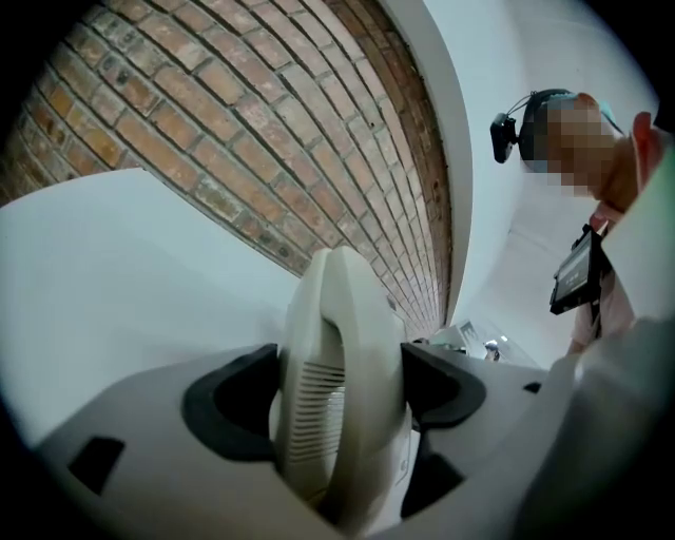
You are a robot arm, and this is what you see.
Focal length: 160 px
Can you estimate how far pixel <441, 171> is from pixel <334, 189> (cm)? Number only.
48.5
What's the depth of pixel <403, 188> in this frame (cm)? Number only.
47.6
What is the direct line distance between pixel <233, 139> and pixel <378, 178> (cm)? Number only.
36.6
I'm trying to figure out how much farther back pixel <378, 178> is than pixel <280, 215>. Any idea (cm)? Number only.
7.0
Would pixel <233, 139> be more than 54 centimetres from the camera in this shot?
no
